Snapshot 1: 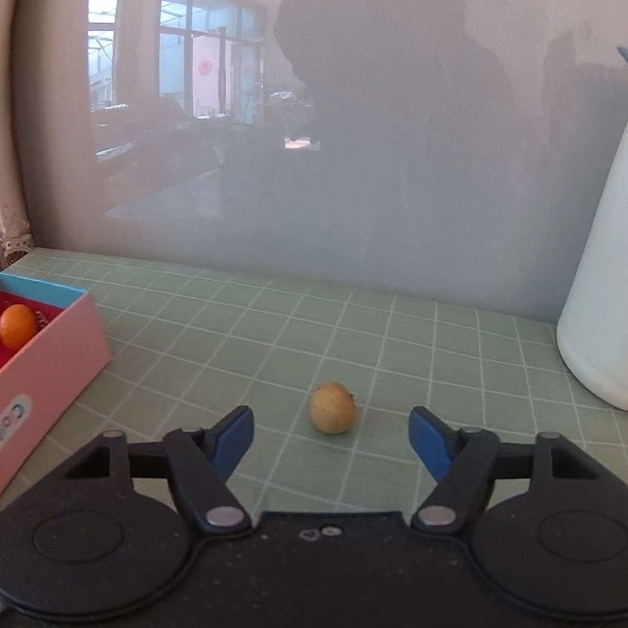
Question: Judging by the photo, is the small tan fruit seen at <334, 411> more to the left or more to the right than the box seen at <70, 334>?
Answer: right

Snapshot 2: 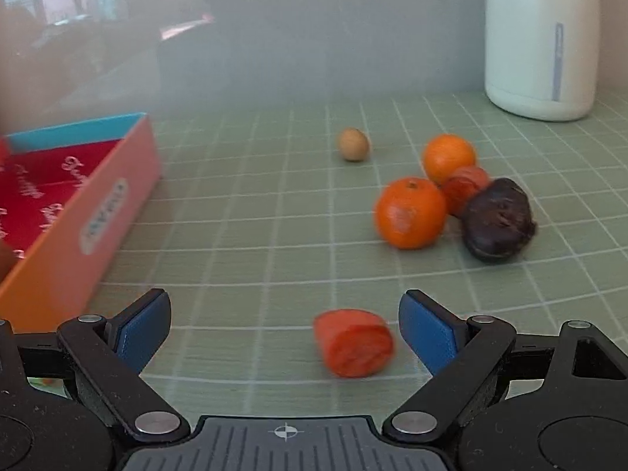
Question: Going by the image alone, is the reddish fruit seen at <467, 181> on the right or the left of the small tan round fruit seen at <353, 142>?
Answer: right

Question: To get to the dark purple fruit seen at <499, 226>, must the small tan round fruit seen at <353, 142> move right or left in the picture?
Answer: right

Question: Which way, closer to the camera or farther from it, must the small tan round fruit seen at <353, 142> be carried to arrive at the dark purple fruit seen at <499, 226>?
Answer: closer

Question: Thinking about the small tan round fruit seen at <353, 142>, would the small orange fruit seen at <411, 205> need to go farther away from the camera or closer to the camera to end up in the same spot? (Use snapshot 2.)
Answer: farther

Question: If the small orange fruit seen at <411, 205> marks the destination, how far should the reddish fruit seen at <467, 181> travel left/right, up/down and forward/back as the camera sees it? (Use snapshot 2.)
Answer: left: 1.7 in, down: 0.5 in, back: 0.8 in

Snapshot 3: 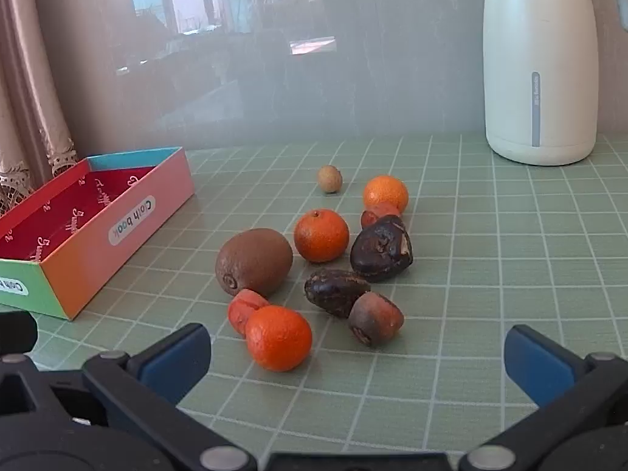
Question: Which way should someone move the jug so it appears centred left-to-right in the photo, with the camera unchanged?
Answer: left

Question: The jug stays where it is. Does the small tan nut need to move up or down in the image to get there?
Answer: up

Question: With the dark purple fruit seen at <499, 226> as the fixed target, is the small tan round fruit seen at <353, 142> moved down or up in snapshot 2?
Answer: down

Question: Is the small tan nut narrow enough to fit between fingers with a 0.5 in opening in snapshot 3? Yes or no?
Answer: no

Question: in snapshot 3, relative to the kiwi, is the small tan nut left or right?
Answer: right

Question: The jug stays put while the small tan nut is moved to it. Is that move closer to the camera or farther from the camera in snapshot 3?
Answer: farther

